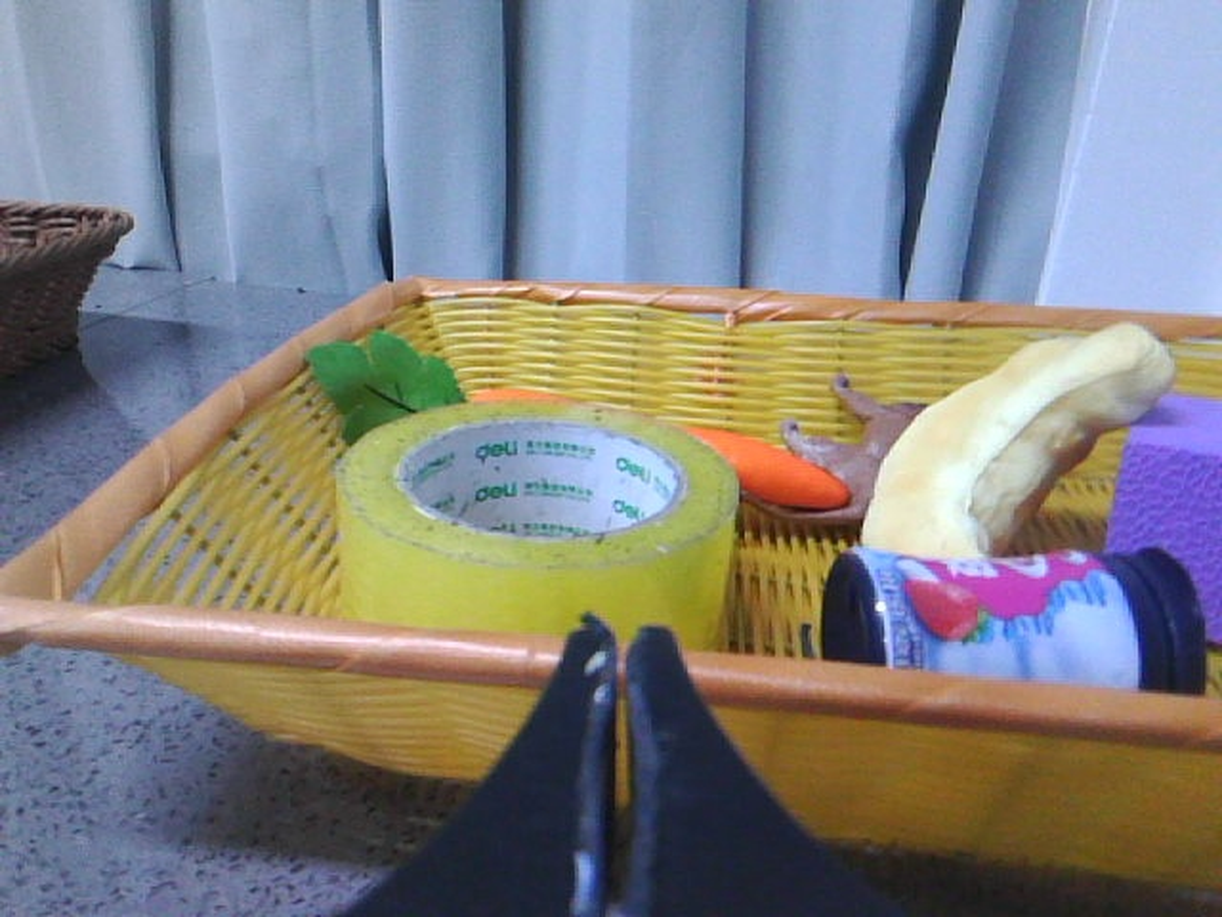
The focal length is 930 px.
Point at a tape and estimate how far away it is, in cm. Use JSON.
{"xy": [464, 549], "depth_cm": 21.8}
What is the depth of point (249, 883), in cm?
19.9
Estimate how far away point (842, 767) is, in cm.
17.4
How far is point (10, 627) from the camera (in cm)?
17.2
